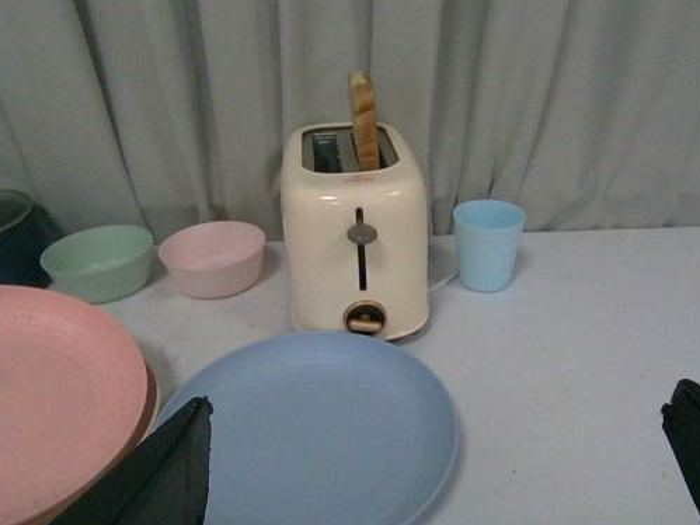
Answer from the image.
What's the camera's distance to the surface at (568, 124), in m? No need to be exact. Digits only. 0.64
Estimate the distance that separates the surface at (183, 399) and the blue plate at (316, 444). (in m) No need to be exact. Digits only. 0.12
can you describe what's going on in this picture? a cream toaster with a slice of bread sticking out of the top sits on a white table in front of a grey curtain. around it are pastel dishes, including plates, two bowls and a cup. dark gripper fingers poke in at the lower edges.
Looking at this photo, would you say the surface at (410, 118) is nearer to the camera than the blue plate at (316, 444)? No
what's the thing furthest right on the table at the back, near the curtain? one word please cup
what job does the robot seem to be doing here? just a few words handling bread at the toaster
